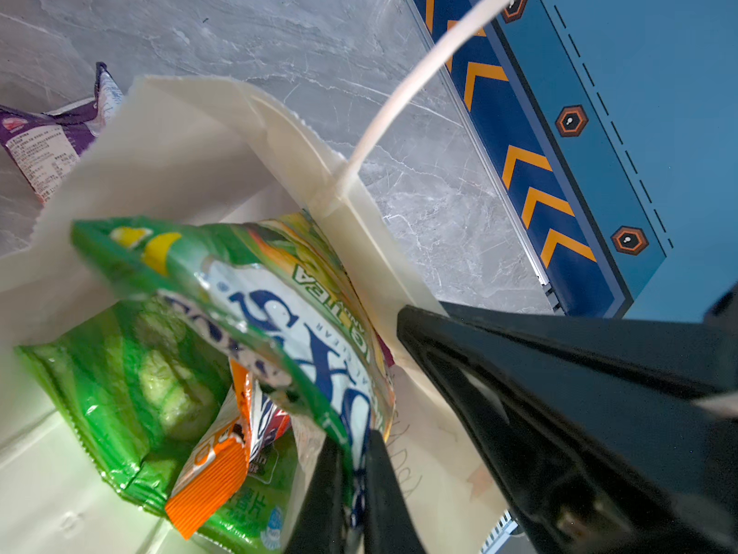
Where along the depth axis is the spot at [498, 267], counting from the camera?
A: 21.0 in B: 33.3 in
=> A
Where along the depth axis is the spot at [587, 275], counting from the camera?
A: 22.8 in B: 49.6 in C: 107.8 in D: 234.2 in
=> A
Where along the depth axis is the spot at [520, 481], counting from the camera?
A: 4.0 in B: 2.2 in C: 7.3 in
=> A
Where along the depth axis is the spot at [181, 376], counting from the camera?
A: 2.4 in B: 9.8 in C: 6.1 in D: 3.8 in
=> C
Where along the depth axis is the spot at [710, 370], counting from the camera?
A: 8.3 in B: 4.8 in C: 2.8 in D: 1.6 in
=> C
